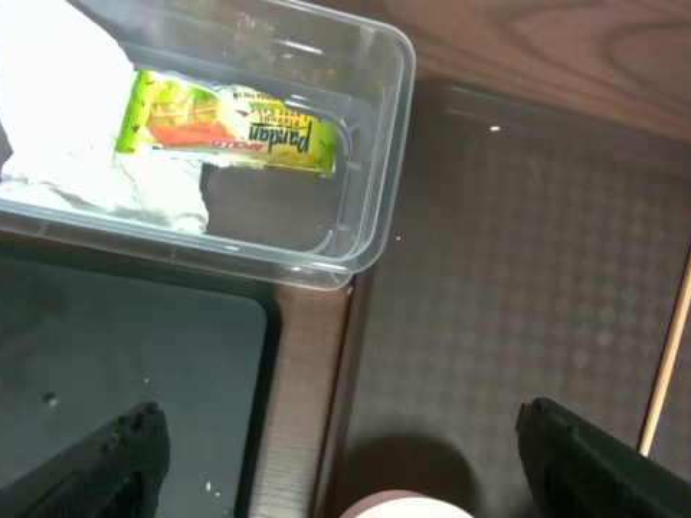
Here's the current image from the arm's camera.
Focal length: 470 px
Kindly provide the distance between the point at (272,72) and the point at (225,95). (in centimetres) Answer: 3.8
Checking: how far is the point at (16,354) from my camera right now, in centimetres? Answer: 29.0
Which is the more distant of the point at (592,45) and the point at (333,317)? Answer: point at (592,45)
